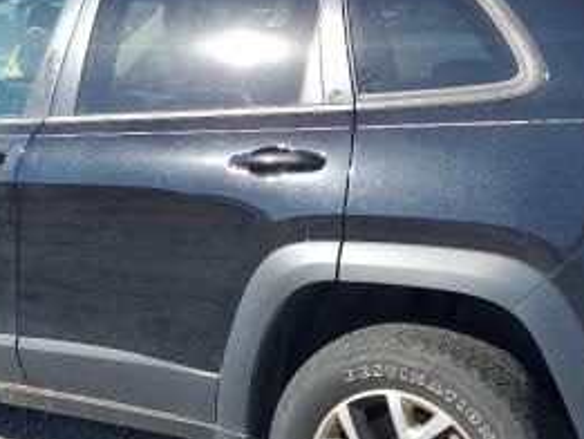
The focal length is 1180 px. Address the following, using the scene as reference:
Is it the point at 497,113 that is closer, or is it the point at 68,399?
the point at 497,113

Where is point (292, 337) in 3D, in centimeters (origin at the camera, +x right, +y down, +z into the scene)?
(0, 34, 339)

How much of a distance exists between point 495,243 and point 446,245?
0.13 m

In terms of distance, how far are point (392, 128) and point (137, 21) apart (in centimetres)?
99

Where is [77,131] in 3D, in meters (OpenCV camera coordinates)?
(-0.66, -0.27, 3.63)

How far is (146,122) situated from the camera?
351 cm

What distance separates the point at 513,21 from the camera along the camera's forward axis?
3.06 metres

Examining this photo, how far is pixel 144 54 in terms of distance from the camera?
360 cm

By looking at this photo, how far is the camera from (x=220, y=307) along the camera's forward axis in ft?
10.9

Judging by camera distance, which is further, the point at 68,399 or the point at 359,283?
the point at 68,399

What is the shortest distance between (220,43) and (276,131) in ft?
1.24

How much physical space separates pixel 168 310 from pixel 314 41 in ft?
2.87

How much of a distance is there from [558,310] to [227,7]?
52.7 inches

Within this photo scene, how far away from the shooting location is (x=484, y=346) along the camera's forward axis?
307 cm

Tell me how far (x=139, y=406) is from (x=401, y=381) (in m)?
0.93

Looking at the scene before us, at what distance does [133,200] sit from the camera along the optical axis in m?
3.45

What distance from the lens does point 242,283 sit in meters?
3.27

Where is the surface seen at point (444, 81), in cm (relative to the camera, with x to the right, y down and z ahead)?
(40, -36, 313)

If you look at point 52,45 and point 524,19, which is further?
point 52,45

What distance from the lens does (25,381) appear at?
3.80m

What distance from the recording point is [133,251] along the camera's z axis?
347 cm
